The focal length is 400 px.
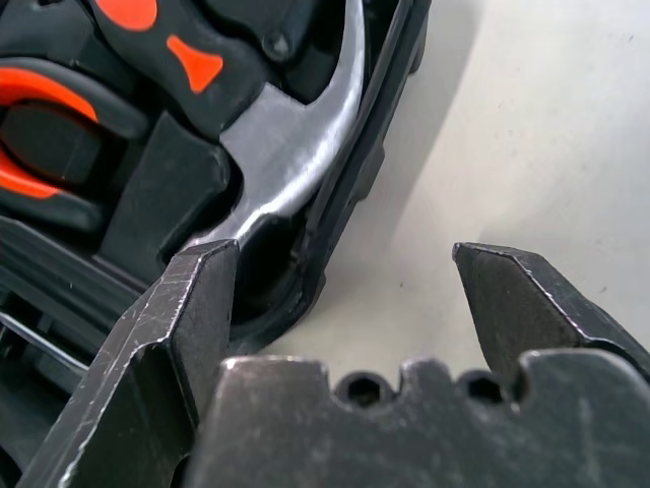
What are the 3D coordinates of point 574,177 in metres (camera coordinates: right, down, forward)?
(0.075, -0.019, 0.117)

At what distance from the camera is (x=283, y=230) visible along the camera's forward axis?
0.11 meters

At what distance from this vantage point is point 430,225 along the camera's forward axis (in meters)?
0.12

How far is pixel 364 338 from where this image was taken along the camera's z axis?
0.411 ft

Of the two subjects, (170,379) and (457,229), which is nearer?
(170,379)

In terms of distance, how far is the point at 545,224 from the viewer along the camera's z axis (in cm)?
11.7

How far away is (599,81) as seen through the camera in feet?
0.39

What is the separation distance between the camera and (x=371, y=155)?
0.352ft

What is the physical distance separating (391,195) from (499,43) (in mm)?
61

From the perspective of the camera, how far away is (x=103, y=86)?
0.408 feet

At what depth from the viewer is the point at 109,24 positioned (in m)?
0.12

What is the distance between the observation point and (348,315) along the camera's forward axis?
128mm

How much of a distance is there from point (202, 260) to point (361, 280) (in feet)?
0.21

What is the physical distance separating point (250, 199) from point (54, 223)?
0.07 meters

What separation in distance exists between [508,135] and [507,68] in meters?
0.02

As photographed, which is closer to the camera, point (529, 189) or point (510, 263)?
point (510, 263)

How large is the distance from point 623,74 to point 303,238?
0.11 meters

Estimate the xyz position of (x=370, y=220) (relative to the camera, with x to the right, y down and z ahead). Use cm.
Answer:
(1.6, -0.7, 13.0)

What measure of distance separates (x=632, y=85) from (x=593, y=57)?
14 mm

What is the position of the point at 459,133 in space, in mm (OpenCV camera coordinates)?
(44, -34, 127)

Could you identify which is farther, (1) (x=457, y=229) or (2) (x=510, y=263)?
(1) (x=457, y=229)
